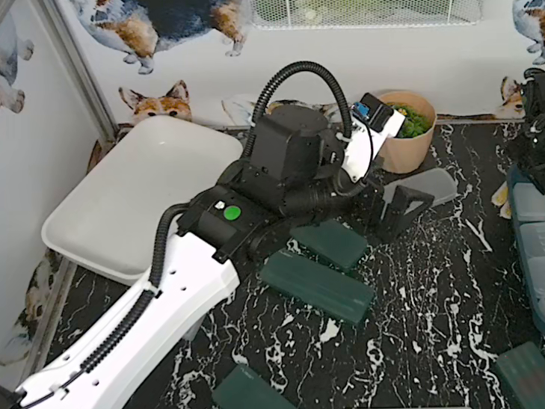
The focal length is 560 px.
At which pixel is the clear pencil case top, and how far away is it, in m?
(438, 184), 1.136 m
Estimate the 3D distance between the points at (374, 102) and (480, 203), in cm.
58.4
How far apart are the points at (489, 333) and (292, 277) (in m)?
0.350
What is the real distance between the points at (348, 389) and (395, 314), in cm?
14.9
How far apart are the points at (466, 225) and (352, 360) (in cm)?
34.3
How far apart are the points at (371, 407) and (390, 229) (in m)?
0.383
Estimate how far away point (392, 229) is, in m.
0.616
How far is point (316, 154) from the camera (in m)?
0.549
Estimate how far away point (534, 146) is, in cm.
85.3
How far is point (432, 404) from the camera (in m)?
0.860
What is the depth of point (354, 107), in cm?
58.1
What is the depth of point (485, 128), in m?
1.253
